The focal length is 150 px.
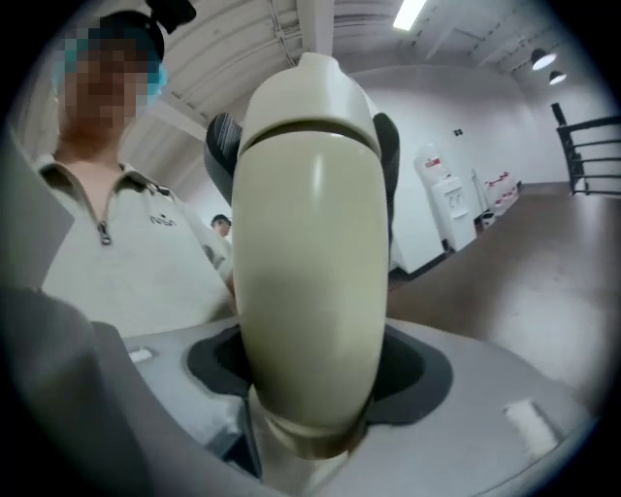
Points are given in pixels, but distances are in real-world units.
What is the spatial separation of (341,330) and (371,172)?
6.3cm

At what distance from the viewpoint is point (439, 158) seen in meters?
1.08

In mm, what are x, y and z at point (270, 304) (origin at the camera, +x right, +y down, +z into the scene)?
(-16, 21, 50)

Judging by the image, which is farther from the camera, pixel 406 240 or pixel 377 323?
pixel 406 240

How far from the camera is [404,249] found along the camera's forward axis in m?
1.34

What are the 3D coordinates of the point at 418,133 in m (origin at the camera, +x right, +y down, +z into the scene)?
(1.234, -1.335, 1.262)

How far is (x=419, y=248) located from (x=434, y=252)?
0.669 ft

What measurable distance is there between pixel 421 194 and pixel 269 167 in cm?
165.5

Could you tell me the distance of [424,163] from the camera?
1.21 m

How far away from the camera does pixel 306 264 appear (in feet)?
0.16

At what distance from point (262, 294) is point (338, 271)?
2.9 centimetres

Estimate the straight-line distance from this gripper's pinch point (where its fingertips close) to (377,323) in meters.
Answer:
0.07

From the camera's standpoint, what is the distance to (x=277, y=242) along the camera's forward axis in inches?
1.91

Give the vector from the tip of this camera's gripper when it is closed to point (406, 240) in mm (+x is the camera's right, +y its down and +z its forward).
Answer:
(917, -112, 1216)

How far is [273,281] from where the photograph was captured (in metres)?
0.05

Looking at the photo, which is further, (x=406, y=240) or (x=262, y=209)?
(x=406, y=240)

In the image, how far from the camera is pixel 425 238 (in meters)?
1.29

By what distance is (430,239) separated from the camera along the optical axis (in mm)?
1290

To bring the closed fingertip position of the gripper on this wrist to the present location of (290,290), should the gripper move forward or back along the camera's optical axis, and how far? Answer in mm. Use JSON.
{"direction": "back", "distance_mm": 58}

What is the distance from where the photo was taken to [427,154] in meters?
1.14

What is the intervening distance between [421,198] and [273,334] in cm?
166.7

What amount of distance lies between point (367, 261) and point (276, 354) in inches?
2.03

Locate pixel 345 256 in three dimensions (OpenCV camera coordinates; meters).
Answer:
(0.011, 0.004, 0.049)

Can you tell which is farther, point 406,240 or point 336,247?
point 406,240
